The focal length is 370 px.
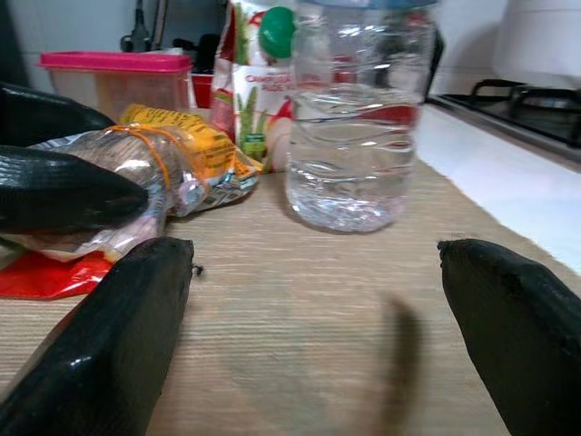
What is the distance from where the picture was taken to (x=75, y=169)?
0.426ft

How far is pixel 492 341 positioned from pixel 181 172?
0.149 metres

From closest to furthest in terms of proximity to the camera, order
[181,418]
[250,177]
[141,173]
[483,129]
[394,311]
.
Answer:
1. [181,418]
2. [394,311]
3. [141,173]
4. [250,177]
5. [483,129]

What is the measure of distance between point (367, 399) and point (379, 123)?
0.111 meters

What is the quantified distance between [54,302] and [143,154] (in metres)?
0.071

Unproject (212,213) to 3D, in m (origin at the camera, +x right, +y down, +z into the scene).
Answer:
(-0.042, 0.000, 0.201)

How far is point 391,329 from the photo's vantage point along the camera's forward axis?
0.399 feet

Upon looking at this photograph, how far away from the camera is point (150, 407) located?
7.0cm

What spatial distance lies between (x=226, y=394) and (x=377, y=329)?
5.2cm

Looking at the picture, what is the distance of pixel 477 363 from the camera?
0.082 metres

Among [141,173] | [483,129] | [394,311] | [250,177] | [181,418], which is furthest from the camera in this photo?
[483,129]

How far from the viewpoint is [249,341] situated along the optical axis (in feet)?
0.380

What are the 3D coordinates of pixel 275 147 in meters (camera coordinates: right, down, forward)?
(-0.010, -0.047, 0.258)

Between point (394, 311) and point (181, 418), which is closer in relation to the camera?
point (181, 418)

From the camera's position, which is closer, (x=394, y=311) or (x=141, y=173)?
(x=394, y=311)

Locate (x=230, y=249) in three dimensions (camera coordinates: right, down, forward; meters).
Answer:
(-0.026, 0.016, 0.164)

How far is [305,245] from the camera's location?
0.170 metres

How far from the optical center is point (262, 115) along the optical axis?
25.2 centimetres

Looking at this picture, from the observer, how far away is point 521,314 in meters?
0.067

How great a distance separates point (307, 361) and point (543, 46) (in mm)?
499

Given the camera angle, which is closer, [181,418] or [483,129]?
[181,418]

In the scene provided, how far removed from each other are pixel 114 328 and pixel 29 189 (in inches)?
3.49

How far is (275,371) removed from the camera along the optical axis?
0.109 m
